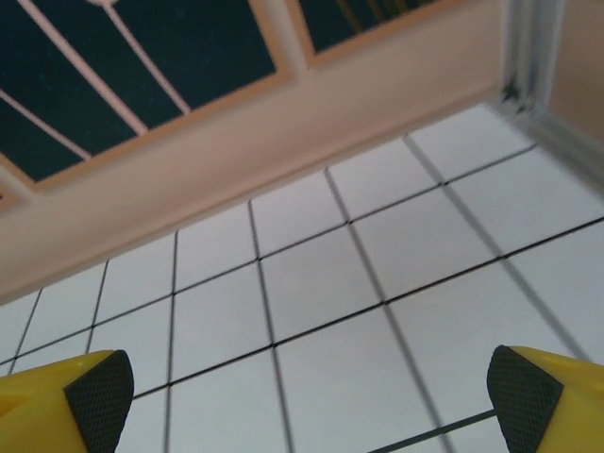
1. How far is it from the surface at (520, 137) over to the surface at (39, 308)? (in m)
0.587 meters
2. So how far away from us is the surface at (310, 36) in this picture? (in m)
0.379 meters
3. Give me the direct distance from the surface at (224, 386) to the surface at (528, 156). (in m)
0.349 meters
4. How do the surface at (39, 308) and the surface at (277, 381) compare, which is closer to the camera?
the surface at (277, 381)
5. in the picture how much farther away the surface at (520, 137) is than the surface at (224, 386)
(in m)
0.069 meters
